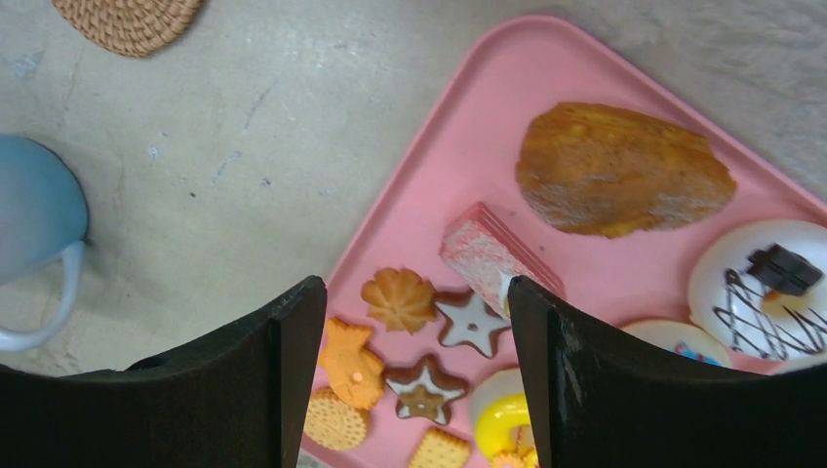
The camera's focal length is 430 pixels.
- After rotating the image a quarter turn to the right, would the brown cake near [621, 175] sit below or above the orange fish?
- Below.
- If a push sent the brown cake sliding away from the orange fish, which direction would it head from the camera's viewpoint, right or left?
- Right.
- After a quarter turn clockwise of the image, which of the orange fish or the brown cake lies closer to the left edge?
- The orange fish.
